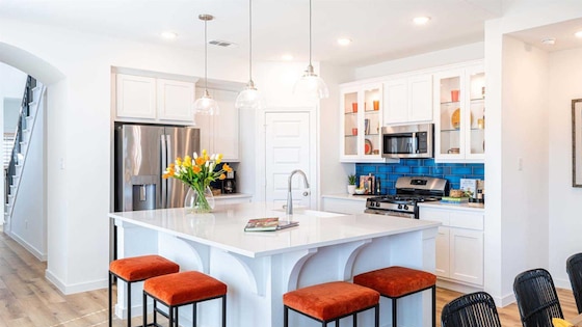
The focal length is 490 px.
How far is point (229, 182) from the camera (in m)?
6.410
